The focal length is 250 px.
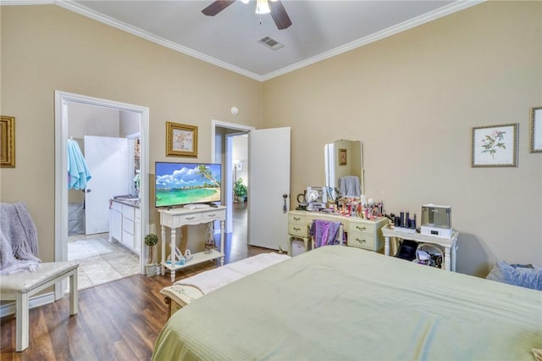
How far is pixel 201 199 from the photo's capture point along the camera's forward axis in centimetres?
346

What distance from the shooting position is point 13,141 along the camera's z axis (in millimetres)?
2256

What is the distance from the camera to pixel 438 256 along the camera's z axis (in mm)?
2605

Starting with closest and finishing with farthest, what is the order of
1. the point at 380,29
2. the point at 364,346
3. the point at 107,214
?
the point at 364,346 → the point at 380,29 → the point at 107,214

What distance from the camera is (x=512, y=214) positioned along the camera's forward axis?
91.8 inches

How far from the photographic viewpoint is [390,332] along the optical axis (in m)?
0.96

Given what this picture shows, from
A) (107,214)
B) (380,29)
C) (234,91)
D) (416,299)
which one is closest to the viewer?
(416,299)

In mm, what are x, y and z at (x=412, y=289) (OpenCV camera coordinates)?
(741, 572, 1303)

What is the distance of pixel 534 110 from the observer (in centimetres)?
221

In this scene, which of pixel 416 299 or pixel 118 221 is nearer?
pixel 416 299

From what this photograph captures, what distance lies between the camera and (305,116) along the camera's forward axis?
13.0ft

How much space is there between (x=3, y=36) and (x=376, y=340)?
3.59m

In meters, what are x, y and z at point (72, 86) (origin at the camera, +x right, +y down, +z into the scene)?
(-2.06, -0.97, 2.58)

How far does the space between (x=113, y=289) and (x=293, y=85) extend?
12.3 feet

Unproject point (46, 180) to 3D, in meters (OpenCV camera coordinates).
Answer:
(-2.21, 0.00, 2.44)

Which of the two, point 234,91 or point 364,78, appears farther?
point 234,91

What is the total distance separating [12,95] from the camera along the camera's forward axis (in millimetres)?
2256

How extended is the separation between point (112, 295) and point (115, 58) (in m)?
2.63

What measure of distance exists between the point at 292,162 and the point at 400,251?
2.06 m

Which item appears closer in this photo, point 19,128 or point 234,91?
point 19,128

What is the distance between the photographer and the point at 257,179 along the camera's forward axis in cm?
431

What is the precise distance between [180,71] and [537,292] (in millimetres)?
3989

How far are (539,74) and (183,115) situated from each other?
383cm
